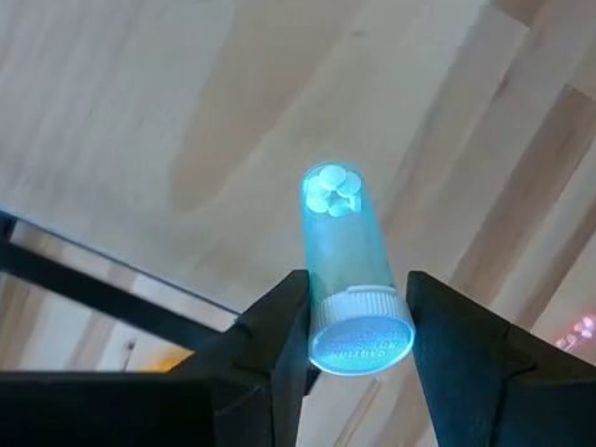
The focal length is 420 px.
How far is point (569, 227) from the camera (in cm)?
33.0
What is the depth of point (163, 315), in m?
0.139
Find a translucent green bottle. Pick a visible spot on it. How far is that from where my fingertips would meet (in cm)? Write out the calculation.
Where the fingertips would meet: at (366, 292), depth ≈ 11.0 cm
Translucent green bottle: at (344, 261), depth ≈ 10.0 cm
Forward = object depth − fingertip depth = 10.0 − 11.0 = -1.0 cm
Right of the fingertips ≈ -0.6 cm
Down from the fingertips ≈ -0.9 cm
Straight-line distance = √(forward² + right² + down²) = √((-1.0)² + (-0.6)² + (-0.9)²) = 1.5 cm
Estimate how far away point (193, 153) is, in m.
0.157
